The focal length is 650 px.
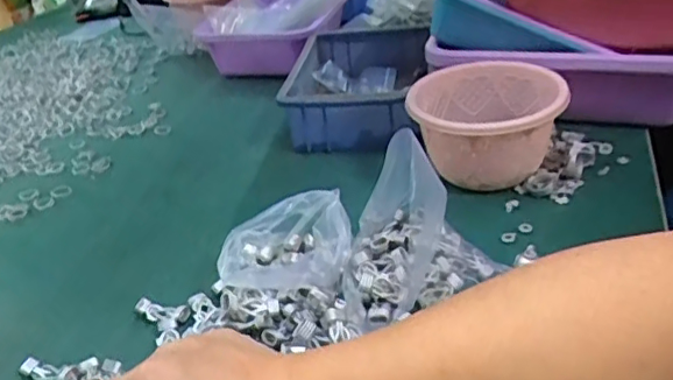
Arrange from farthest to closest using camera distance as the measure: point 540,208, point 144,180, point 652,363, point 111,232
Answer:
point 144,180 → point 111,232 → point 540,208 → point 652,363

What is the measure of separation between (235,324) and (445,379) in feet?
0.752

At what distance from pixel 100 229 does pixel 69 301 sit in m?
0.128

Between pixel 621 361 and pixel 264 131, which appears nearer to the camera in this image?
pixel 621 361

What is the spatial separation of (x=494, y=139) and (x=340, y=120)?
21.1 centimetres

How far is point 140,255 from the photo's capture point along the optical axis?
0.639 metres

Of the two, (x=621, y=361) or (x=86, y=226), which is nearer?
(x=621, y=361)

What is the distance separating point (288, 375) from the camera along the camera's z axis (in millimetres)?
310

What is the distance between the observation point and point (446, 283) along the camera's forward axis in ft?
1.643

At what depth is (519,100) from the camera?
68.9cm

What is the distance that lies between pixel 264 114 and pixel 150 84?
0.885ft

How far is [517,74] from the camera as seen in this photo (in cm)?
64.5

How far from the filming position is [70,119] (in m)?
0.928

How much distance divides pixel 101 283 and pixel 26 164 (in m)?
0.297

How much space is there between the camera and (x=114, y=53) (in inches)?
47.27

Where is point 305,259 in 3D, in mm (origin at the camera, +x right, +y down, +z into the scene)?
(-26, 59, 555)

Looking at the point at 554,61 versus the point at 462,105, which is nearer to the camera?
the point at 554,61

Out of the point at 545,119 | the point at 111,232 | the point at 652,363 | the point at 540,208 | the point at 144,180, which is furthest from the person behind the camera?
the point at 144,180

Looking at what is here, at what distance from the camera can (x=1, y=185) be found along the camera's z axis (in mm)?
772

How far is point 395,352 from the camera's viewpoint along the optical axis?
0.298 metres

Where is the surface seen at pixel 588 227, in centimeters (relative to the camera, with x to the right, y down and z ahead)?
(22.8, 3.4, 58.4)

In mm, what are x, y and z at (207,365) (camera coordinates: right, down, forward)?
(-63, 86, 319)

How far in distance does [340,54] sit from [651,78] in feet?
1.561
